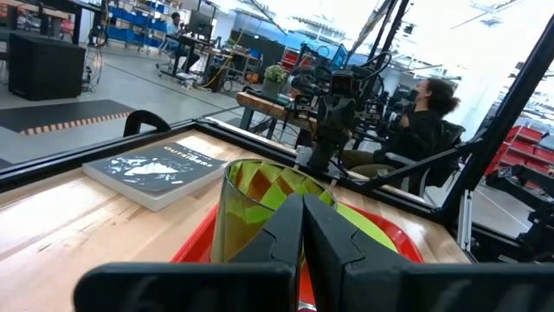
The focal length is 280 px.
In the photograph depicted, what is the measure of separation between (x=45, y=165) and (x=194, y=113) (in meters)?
3.985

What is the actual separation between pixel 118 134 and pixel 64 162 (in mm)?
2698

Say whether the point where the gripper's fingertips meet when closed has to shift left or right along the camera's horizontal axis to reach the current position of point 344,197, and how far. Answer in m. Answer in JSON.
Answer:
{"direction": "right", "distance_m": 0.154}

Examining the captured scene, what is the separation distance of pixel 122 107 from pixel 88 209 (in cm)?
365.5

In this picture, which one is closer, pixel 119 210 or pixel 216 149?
pixel 119 210

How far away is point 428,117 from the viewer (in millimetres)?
2007

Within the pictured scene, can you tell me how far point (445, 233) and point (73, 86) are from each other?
3916 millimetres

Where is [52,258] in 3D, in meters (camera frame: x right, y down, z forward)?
(-0.237, 0.105, 0.290)

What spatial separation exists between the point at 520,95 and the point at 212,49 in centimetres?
537.7

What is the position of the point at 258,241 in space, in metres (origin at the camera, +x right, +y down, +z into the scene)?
(-0.005, 0.020, 0.067)

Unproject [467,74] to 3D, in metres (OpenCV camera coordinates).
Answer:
(3.199, -1.415, 4.711)

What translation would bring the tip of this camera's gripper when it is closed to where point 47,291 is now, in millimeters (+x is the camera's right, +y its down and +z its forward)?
(-226, 105, 149)

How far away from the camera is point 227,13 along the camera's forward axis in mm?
5331

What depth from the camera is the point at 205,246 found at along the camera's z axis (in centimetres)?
37.0

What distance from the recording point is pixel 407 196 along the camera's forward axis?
32.18 inches

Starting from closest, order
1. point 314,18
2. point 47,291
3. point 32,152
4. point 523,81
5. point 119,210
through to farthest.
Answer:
point 47,291, point 119,210, point 523,81, point 32,152, point 314,18

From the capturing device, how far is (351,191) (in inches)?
29.76

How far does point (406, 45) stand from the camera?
497.4 cm

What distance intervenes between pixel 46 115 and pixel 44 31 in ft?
4.414

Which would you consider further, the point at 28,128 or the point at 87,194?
the point at 28,128

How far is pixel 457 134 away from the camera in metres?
2.008

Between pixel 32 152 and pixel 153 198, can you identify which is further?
pixel 32 152

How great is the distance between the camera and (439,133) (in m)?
1.982

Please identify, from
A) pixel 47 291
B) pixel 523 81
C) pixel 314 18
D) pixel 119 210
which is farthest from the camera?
pixel 314 18

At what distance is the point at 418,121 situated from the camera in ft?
6.634

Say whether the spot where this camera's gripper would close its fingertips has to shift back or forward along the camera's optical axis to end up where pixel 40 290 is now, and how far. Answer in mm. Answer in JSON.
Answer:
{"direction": "forward", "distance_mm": 148}

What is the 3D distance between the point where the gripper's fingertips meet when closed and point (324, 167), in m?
0.663
